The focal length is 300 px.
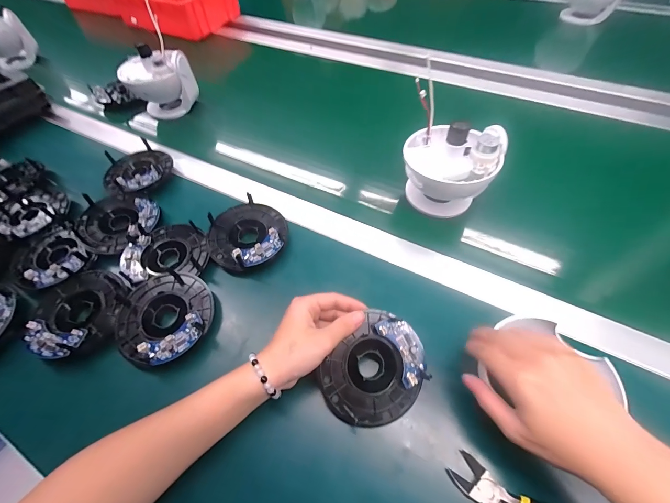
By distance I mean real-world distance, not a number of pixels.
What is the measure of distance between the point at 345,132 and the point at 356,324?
0.930m

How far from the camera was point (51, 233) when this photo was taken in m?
0.396

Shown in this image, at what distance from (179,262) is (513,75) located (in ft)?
2.621

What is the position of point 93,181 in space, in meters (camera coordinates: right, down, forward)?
(-0.402, -0.117, 0.490)

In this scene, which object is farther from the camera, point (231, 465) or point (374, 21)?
point (374, 21)

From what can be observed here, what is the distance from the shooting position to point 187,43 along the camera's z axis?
714 millimetres

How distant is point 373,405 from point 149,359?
0.736 ft

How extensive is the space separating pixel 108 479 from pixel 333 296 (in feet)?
0.718

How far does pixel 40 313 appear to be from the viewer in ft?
1.090

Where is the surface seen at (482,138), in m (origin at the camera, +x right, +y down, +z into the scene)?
(0.176, -0.136, 0.358)

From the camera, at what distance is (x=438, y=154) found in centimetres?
38.1

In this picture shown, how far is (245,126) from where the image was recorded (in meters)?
0.916

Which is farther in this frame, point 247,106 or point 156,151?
point 247,106

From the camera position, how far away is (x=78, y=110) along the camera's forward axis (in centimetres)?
61.0

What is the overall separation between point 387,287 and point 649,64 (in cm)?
110.4

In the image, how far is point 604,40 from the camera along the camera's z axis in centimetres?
86.6

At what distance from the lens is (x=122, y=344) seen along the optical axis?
0.318 metres

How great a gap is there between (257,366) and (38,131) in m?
0.618

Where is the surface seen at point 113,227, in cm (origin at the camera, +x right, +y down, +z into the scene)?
(-29.9, -3.3, 40.0)

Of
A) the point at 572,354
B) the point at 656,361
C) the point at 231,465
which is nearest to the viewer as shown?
the point at 572,354

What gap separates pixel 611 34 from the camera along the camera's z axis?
0.853m

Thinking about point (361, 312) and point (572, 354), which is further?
point (361, 312)

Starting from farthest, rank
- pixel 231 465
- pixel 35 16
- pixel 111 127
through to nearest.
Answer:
pixel 35 16 → pixel 111 127 → pixel 231 465
